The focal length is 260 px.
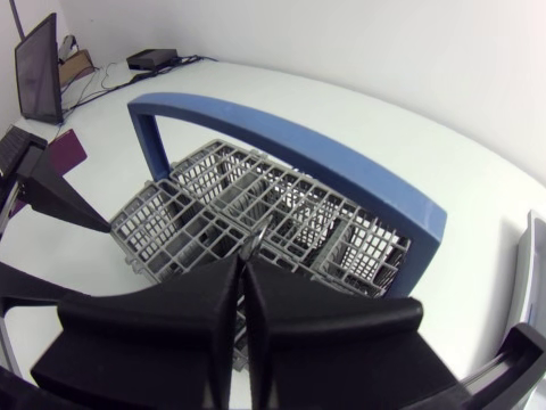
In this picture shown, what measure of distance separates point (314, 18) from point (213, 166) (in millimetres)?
531

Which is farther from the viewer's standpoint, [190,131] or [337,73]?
[337,73]

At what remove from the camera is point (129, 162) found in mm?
445

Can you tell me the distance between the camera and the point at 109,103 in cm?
65.9

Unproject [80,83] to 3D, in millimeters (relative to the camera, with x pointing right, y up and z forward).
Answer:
(-937, 596, 907)

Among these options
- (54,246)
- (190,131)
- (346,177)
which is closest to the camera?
(346,177)

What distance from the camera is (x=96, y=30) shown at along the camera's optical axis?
1.131 m

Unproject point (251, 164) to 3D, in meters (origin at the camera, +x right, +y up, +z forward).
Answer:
(-0.019, 0.038, 0.239)

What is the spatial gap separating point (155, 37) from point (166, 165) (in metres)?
1.074

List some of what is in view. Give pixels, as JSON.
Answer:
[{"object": "thin metal utensil", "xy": [253, 242]}]

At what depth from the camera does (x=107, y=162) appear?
17.67 inches

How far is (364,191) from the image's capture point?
8.7 centimetres

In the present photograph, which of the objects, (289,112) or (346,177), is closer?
(346,177)

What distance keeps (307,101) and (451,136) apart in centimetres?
34.5

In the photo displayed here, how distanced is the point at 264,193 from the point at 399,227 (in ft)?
0.436

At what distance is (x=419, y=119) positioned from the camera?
0.508 m

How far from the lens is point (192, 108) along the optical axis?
0.399ft

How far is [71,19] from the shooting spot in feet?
4.072
